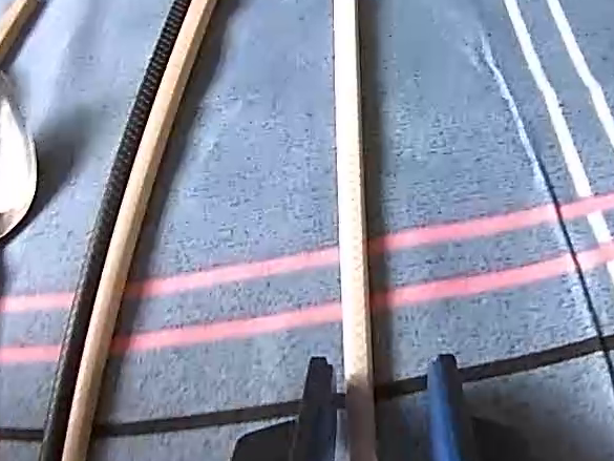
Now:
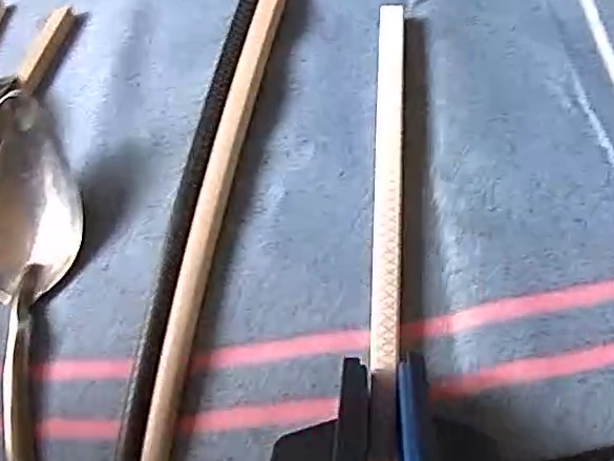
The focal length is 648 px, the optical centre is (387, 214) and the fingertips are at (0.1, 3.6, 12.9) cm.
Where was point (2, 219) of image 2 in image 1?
out of view
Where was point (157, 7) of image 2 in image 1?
out of view
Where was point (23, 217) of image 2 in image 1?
out of view
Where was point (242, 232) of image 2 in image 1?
[176, 178]
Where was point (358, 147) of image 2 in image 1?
[283, 102]
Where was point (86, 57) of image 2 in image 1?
[46, 33]
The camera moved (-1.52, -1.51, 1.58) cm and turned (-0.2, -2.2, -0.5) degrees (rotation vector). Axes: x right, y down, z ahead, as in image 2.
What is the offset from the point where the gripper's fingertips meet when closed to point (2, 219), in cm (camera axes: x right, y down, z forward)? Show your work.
In image 1: out of view, so can't triangulate
Depth ≈ 14.8 cm
Right of the camera ≈ -10.1 cm
Down from the camera ≈ 0.1 cm
From the fingertips = (right, down, depth) - fingertips = (-10.1, 0.1, 14.8) - (0.1, 3.6, 12.9) = (-10.2, -3.5, 1.9) cm
Between the fingers? no
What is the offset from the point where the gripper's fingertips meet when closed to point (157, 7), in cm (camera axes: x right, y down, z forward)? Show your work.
In image 1: out of view, so can't triangulate
Depth ≈ 20.6 cm
Right of the camera ≈ -7.9 cm
Down from the camera ≈ -7.2 cm
From the fingertips = (right, down, depth) - fingertips = (-7.9, -7.2, 20.6) - (0.1, 3.6, 12.9) = (-8.0, -10.8, 7.7) cm
Between the fingers? no
